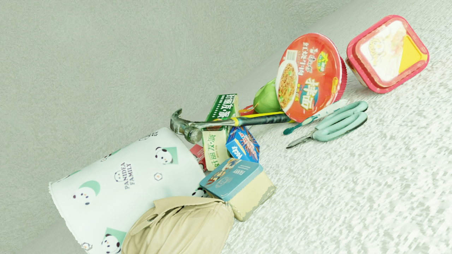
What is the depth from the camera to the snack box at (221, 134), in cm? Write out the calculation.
Opposite edges: (227, 94), (210, 170)
Actual size across the line of sight ≈ 20.6 cm
Size in pixels = √((227 - 210)² + (170 - 94)²) = 78 px
Focal length ≈ 320 px
Depth = focal length · actual size / size in pixels = 320 · 20.6 / 78 = 84.5 cm
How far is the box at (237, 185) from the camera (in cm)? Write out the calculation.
Opposite edges: (219, 164), (259, 205)
Actual size across the line of sight ≈ 10.1 cm
Size in pixels = √((259 - 219)² + (205 - 164)²) = 57 px
Depth = focal length · actual size / size in pixels = 320 · 10.1 / 57 = 56.7 cm
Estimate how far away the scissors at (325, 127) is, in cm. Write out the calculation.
Opposite edges: (286, 147), (368, 106)
Actual size across the line of sight ≈ 17.3 cm
Size in pixels = √((368 - 286)² + (147 - 106)²) = 92 px
Depth = focal length · actual size / size in pixels = 320 · 17.3 / 92 = 60.2 cm
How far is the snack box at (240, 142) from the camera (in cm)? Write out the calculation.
Opposite edges: (242, 126), (242, 159)
Actual size across the line of sight ≈ 7.5 cm
Size in pixels = 159 - 126 = 33 px
Depth = focal length · actual size / size in pixels = 320 · 7.5 / 33 = 72.7 cm
